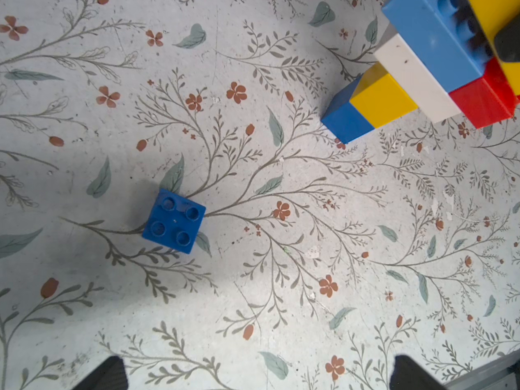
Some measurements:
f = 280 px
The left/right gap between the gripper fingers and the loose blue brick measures 5.1 cm to the left.
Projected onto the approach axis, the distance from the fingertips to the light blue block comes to 11.5 cm.
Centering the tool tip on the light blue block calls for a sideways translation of 10.1 cm to the right.
